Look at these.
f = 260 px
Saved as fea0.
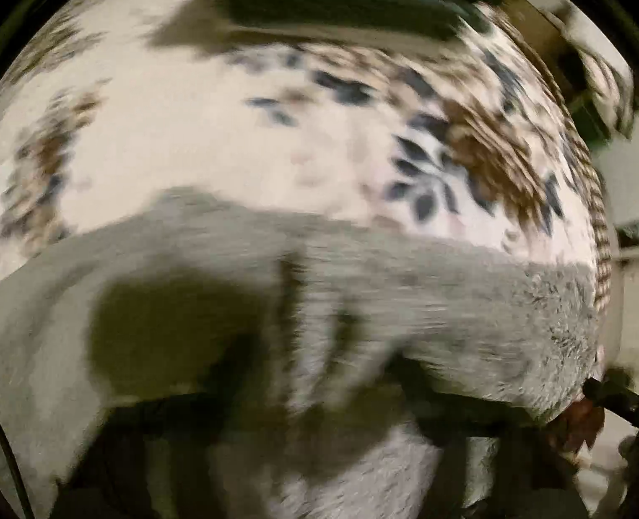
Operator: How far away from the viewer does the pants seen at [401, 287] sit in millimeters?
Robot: 140
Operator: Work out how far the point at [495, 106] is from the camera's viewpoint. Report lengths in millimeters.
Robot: 198
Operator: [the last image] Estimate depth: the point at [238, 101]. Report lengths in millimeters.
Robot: 151
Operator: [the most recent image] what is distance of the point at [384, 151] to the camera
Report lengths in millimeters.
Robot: 163
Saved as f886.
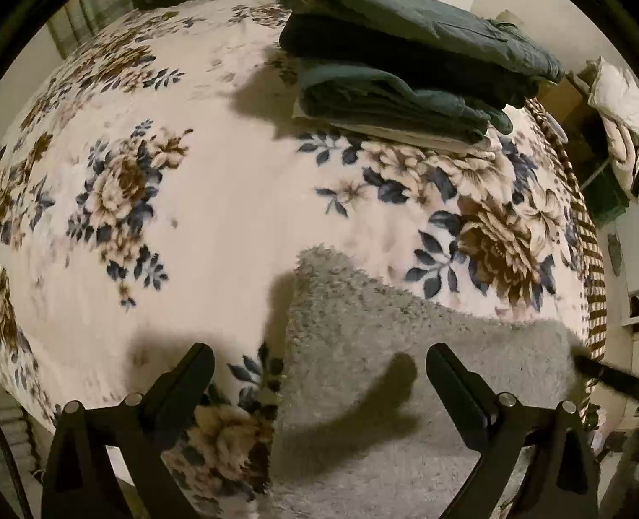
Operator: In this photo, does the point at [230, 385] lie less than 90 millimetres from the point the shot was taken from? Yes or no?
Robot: no
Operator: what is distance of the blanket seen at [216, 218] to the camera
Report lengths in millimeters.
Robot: 225
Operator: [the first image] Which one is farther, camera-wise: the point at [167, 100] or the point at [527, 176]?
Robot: point at [527, 176]
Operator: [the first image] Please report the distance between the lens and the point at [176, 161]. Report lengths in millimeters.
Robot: 140
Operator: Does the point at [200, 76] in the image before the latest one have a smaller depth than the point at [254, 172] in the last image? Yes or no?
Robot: yes
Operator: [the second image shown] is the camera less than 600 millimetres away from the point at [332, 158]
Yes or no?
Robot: yes
